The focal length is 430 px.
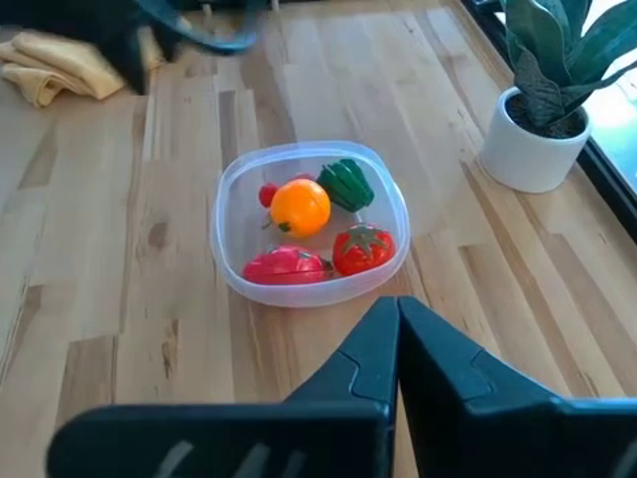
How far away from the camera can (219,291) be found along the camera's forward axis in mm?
407

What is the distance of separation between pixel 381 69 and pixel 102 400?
1.669 feet

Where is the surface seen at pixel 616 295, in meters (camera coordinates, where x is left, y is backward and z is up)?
(-0.285, -0.385, -0.054)

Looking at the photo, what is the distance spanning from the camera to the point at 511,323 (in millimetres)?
373

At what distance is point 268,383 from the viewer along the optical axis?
35.2 cm

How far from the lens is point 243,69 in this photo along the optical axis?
0.599 meters

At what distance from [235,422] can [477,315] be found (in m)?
0.378

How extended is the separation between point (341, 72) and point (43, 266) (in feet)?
1.385

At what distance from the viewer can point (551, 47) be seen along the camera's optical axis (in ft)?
1.225

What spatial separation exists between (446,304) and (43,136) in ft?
1.624

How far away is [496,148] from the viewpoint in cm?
45.8

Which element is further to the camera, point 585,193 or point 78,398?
point 585,193

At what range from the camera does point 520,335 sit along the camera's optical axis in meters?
0.366

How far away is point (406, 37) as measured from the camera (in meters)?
0.642

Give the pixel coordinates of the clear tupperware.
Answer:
[312, 218]

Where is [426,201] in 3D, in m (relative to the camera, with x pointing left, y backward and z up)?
(-0.118, -0.458, 0.041)

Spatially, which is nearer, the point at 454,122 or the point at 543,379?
the point at 543,379

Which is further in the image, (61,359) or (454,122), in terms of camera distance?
(454,122)
